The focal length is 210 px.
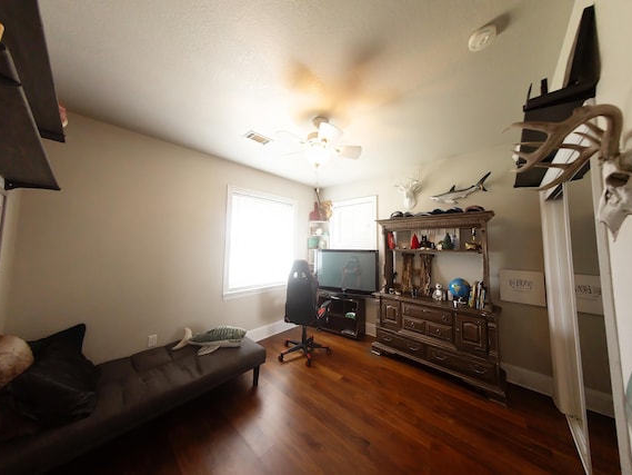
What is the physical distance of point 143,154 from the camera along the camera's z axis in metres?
2.37

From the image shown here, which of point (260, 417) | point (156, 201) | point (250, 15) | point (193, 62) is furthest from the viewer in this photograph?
point (156, 201)

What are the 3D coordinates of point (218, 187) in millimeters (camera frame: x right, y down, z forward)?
(-1295, -677, 2904)

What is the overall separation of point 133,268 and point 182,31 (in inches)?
85.4

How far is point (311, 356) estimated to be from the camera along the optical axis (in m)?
2.64

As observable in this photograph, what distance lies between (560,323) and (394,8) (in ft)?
8.70

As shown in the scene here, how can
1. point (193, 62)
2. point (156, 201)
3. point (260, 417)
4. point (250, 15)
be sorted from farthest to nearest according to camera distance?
point (156, 201), point (260, 417), point (193, 62), point (250, 15)

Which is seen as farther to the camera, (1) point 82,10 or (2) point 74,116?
(2) point 74,116

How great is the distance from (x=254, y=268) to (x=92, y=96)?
2.40 meters

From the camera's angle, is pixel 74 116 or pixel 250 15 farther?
pixel 74 116

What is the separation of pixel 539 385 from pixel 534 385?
4cm

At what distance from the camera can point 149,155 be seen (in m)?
2.41

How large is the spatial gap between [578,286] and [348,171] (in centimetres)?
270

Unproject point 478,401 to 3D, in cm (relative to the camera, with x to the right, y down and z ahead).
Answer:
(154, 154, 190)

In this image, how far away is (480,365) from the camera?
1.99 m

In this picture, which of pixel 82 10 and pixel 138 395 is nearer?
pixel 82 10

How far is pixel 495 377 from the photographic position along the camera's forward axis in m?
1.92

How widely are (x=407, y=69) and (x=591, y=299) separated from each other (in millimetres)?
1937

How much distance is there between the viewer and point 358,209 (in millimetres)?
3624

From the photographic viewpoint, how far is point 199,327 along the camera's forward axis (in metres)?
2.71

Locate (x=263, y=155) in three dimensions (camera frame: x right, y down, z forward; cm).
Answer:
(-66, -108, 280)

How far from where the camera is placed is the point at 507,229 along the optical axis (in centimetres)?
227

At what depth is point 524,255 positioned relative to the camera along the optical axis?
216 cm
